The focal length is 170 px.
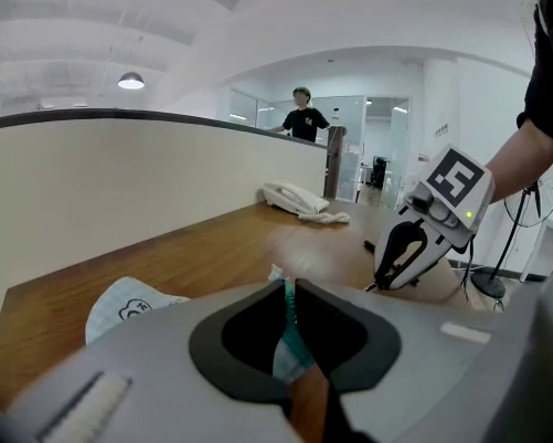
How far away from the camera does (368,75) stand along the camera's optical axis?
2334mm

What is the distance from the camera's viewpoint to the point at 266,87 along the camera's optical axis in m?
3.614

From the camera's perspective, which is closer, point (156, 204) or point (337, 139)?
point (156, 204)

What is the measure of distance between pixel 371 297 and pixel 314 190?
1065 millimetres

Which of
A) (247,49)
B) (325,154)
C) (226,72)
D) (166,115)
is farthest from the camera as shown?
(226,72)

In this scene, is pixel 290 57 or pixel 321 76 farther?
pixel 321 76

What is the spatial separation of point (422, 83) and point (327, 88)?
2.041 metres

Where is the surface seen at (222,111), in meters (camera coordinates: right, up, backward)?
(-1.215, 2.343, -3.047)

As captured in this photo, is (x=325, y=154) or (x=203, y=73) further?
(x=203, y=73)

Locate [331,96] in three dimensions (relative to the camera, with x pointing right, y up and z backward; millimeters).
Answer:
(1206, 2759, -2942)

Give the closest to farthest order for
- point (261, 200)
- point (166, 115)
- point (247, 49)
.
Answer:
point (166, 115) → point (261, 200) → point (247, 49)

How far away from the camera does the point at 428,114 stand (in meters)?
1.786

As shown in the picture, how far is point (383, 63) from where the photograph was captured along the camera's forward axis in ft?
6.669

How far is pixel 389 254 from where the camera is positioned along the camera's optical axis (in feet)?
0.676

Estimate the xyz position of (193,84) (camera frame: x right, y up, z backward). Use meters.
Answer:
(-1.811, 2.787, -2.608)

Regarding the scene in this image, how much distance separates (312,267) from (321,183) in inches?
39.90

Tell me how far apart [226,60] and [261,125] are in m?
2.098

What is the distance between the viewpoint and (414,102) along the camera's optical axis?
6.861 feet

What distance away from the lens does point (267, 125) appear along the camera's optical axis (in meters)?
4.162

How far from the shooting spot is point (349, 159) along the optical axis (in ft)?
10.603

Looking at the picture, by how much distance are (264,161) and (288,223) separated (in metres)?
0.282

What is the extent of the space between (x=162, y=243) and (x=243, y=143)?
36.9 cm

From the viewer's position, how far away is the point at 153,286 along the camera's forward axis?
0.721 ft
